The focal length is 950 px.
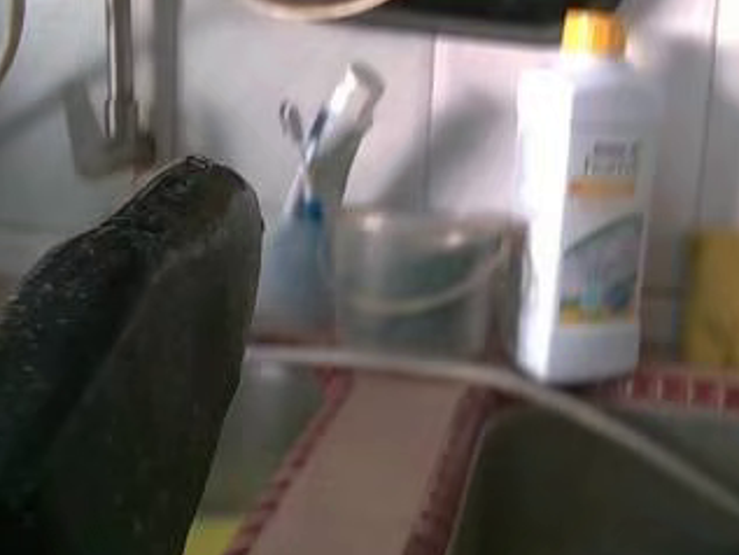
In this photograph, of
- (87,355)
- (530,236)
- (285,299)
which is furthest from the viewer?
(285,299)

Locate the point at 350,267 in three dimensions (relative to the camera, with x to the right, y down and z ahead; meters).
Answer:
(-0.010, -0.008, 0.583)

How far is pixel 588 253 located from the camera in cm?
55.8

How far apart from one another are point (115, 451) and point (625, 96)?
0.51 m

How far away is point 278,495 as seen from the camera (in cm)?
45.8

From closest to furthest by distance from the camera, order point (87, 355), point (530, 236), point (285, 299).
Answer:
1. point (87, 355)
2. point (530, 236)
3. point (285, 299)

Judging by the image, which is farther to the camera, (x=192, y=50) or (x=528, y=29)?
(x=192, y=50)

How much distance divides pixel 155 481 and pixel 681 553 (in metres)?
0.57

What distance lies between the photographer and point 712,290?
60.5 centimetres

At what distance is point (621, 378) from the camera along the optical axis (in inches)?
23.46

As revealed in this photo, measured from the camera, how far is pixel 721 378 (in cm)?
59.5

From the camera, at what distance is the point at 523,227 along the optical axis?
1.908ft

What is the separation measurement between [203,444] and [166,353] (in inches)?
0.55

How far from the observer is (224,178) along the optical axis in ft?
0.32

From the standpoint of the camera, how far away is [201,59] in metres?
0.68

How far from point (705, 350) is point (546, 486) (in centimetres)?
14.1

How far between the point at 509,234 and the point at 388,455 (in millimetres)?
166

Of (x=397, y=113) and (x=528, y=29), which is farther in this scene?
(x=397, y=113)

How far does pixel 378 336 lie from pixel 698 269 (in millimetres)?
216

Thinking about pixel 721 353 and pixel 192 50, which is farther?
pixel 192 50

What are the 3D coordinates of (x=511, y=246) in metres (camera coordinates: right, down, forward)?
(0.089, -0.020, 0.583)

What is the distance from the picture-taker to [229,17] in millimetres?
667

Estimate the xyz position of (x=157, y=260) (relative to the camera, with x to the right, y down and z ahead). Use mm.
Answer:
(-16, -2, 77)
